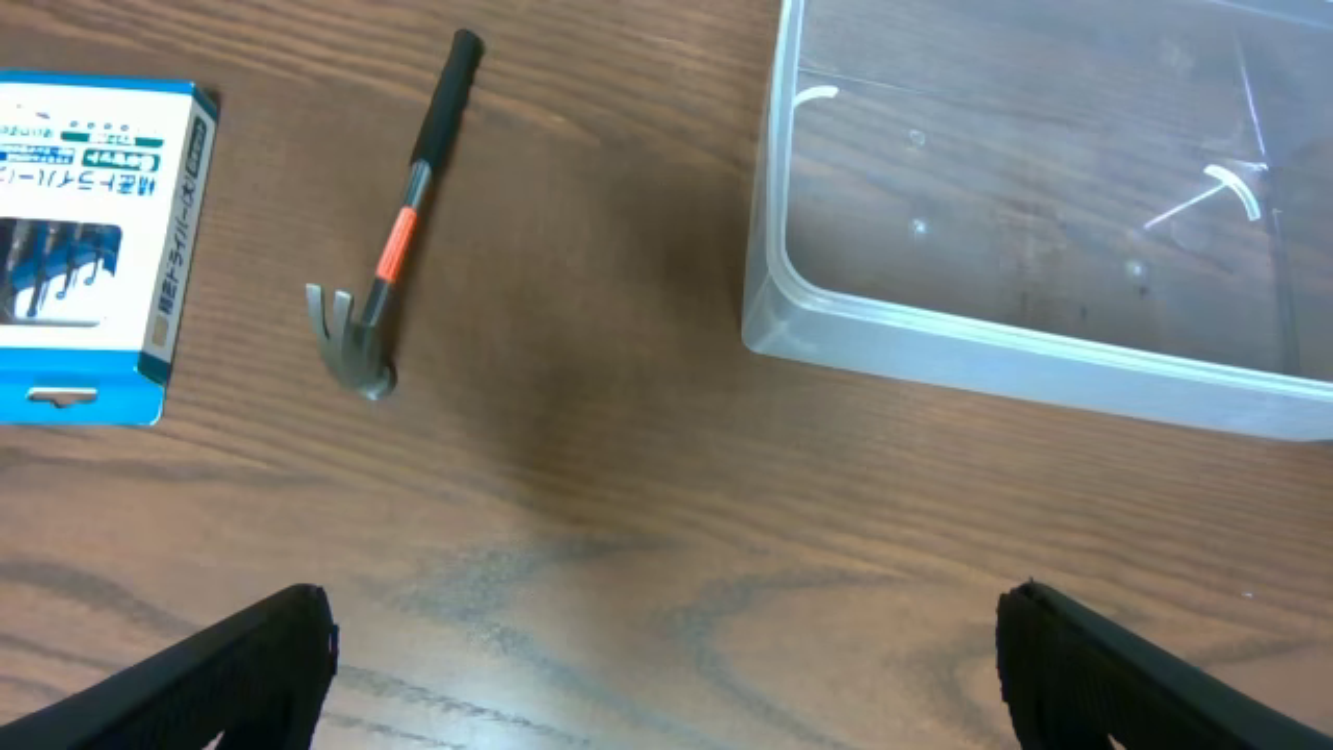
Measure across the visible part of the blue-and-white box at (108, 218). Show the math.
Real span ~ 15.0 cm
Edge pixels: (108, 78), (108, 423)
Span in the image = 423 - 78 = 345 px
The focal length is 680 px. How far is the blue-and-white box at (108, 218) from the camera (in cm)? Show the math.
Distance = focal length * real span / span in the image = 680 * 15.0 / 345 = 29.6 cm
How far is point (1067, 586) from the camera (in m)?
0.306
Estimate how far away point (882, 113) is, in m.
0.359
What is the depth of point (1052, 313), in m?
0.340
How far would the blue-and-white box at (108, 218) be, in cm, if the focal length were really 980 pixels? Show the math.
Distance = focal length * real span / span in the image = 980 * 15.0 / 345 = 42.6 cm
